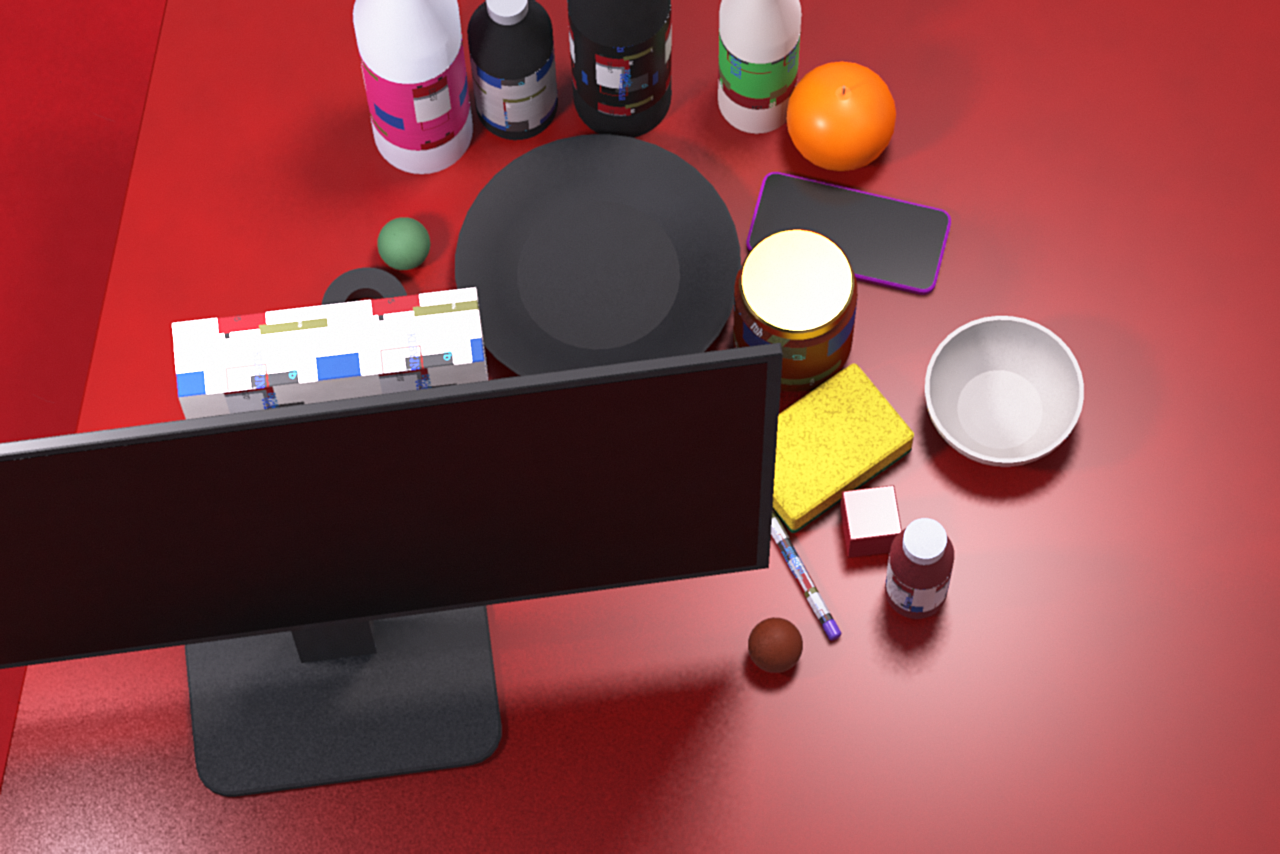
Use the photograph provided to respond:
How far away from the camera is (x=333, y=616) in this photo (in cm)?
249.8

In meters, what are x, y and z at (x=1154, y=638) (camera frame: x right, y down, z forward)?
(0.372, 0.153, 2.622)

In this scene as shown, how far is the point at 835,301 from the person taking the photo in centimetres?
260.5

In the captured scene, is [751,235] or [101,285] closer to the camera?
[751,235]

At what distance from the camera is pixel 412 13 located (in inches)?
101.03

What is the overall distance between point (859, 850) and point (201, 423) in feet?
2.149

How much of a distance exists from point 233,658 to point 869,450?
0.486m

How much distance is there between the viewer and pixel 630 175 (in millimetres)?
2751

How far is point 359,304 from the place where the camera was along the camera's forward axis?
7.934ft

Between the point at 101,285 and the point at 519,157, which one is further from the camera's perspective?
the point at 101,285

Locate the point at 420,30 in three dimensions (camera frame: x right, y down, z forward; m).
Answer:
(-0.156, -0.282, 2.579)

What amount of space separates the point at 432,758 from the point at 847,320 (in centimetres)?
43.4

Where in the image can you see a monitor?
(378, 547)

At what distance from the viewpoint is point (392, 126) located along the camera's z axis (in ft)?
8.864

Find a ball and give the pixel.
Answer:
(403, 243)

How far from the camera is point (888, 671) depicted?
261.5cm

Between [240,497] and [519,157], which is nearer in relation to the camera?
[240,497]

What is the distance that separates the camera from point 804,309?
8.540 ft

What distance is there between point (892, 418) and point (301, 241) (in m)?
0.471
